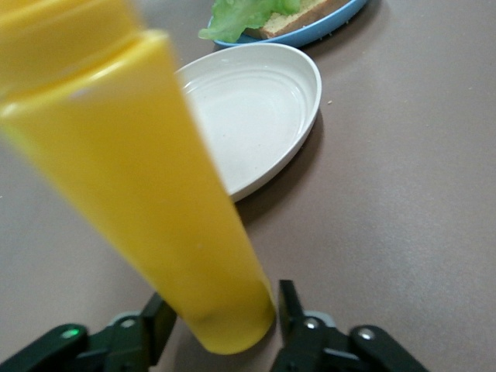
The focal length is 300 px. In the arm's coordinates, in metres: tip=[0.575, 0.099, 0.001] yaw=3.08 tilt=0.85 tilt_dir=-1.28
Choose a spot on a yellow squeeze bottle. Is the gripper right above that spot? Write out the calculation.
Yellow squeeze bottle: pixel (94, 108)
Going straight down, the gripper lands at: (230, 296)
Offset right in the image ~ 0.023 m (as if seen from straight overhead; perspective puts the point's pixel left of the landing spot)
Offset up in the image ~ 0.000 m
Image right, in the arm's axes = (cos(yaw), sin(yaw)) = (cos(3.08), sin(3.08)) = (-0.998, 0.062)
Image up, in the arm's axes = (-sin(yaw), cos(yaw)) = (-0.062, -0.998)
Move = offset right * image right + offset up * image up = 0.023 * (-0.998, 0.062) + 0.000 * (-0.062, -0.998) = (-0.023, 0.001) m
Target = tip + move = (0.575, 0.099) + (-0.023, 0.001) = (0.552, 0.100) m
Length of the move = sqrt((-0.023)**2 + 0.001**2) = 0.023 m
Lined up (within 0.02 m)? 0.023 >= 0.02, so no
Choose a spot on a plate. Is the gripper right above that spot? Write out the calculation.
Plate: pixel (253, 94)
Going straight down, the gripper lands at: (230, 296)
Offset right in the image ~ 0.017 m
Offset up in the image ~ 0.172 m
Image right, in the arm's axes = (cos(yaw), sin(yaw)) = (cos(3.08), sin(3.08)) = (-0.998, 0.062)
Image up, in the arm's axes = (-sin(yaw), cos(yaw)) = (-0.062, -0.998)
Move = offset right * image right + offset up * image up = 0.017 * (-0.998, 0.062) + 0.172 * (-0.062, -0.998) = (-0.028, -0.171) m
Target = tip + move = (0.575, 0.099) + (-0.028, -0.171) = (0.547, -0.072) m
Length of the move = sqrt((-0.028)**2 + (-0.171)**2) = 0.173 m
Lined up (within 0.02 m)? 0.173 >= 0.02, so no
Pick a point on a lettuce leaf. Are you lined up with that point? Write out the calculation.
Lettuce leaf: pixel (233, 15)
Going straight down, the gripper lands at: (230, 296)
Offset right in the image ~ 0.004 m
Offset up in the image ~ 0.302 m
Image right, in the arm's axes = (cos(yaw), sin(yaw)) = (cos(3.08), sin(3.08)) = (-0.998, 0.062)
Image up, in the arm's axes = (-sin(yaw), cos(yaw)) = (-0.062, -0.998)
Move = offset right * image right + offset up * image up = 0.004 * (-0.998, 0.062) + 0.302 * (-0.062, -0.998) = (-0.023, -0.301) m
Target = tip + move = (0.575, 0.099) + (-0.023, -0.301) = (0.552, -0.202) m
Length of the move = sqrt((-0.023)**2 + (-0.301)**2) = 0.302 m
Lined up (within 0.02 m)? 0.302 >= 0.02, so no
